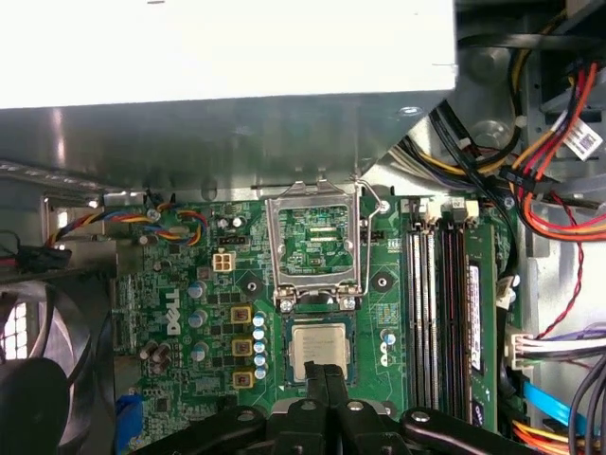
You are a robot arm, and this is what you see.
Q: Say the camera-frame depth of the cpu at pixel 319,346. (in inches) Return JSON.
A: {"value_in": 8.3}
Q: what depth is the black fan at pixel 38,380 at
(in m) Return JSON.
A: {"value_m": 0.124}
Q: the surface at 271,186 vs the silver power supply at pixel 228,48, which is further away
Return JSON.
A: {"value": "surface at 271,186"}
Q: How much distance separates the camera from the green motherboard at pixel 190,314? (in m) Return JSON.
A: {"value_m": 0.217}
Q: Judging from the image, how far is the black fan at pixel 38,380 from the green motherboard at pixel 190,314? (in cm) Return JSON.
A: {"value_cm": 9.6}
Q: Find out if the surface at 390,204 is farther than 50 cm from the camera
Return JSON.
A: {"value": false}
